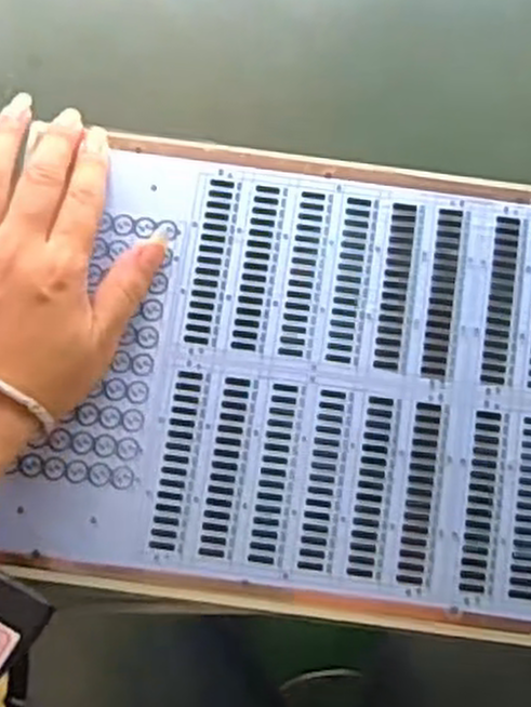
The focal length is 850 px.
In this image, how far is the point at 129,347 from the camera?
1.417 feet

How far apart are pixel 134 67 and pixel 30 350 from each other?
0.17 meters

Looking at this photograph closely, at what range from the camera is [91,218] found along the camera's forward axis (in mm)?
410

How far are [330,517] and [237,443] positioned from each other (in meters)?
0.06

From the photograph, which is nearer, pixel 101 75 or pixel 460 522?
pixel 460 522

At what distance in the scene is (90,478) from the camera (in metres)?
0.43

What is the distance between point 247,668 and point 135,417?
0.24 meters

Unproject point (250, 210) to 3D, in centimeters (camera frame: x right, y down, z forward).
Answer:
(-0.7, -7.4, 43.4)

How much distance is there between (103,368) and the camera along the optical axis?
1.370 ft

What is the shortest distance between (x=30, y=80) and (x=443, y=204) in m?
0.23

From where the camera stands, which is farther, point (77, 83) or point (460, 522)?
point (77, 83)

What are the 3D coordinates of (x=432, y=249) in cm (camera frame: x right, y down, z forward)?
(8.5, -5.3, 42.4)

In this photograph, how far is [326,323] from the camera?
0.43 metres

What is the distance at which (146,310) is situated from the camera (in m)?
0.43

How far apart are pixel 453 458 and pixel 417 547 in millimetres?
45

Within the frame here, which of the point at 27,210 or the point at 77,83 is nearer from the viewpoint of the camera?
the point at 27,210

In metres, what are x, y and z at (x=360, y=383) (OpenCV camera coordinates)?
(0.048, 0.014, 0.422)

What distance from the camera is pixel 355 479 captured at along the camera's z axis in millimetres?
418

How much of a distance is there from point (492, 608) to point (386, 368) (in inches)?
4.86

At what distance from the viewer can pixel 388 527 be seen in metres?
0.41

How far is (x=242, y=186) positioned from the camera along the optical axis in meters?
0.43
